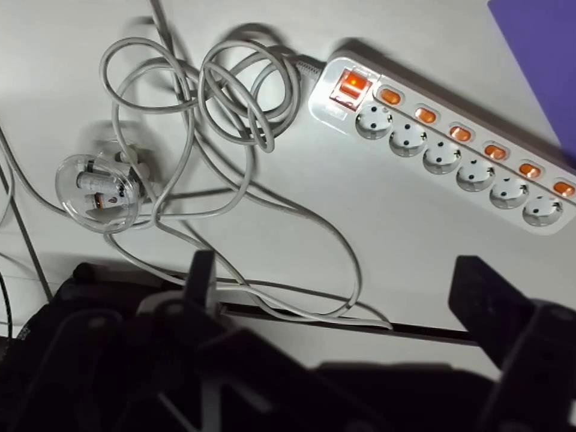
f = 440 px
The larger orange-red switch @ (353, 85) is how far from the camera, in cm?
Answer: The camera is 47.3 centimetres from the larger orange-red switch @ (353, 85).
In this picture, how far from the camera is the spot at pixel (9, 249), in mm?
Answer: 760 millimetres, roughly.
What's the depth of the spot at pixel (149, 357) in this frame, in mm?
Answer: Estimated at 110 millimetres.
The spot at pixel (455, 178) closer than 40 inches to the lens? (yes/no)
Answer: Yes.
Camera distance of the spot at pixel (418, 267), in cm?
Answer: It's about 62.7 centimetres away.
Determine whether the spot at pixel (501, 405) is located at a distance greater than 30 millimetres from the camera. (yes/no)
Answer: Yes.
